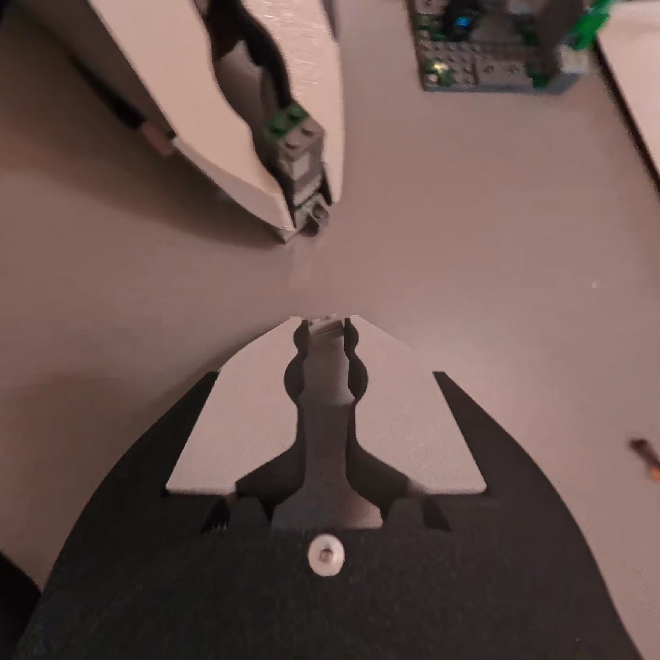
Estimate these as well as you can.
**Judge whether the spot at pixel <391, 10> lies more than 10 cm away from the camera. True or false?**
True.

